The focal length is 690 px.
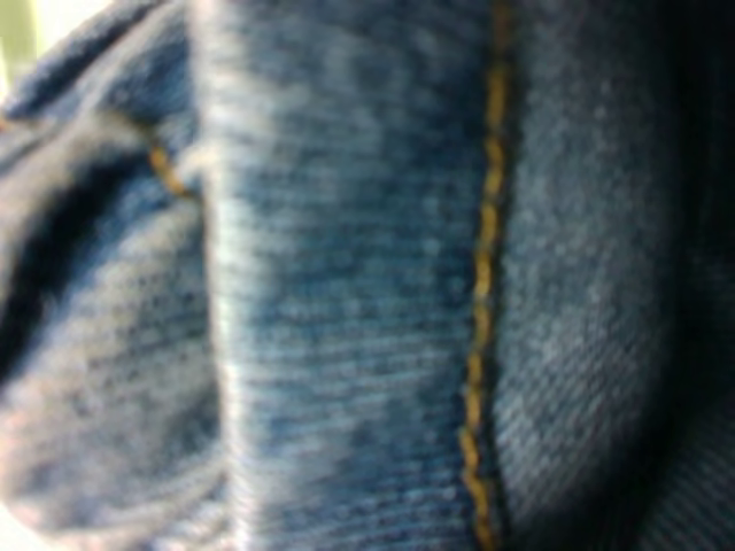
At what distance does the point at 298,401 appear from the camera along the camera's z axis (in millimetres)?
76

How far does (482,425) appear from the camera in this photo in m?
0.083
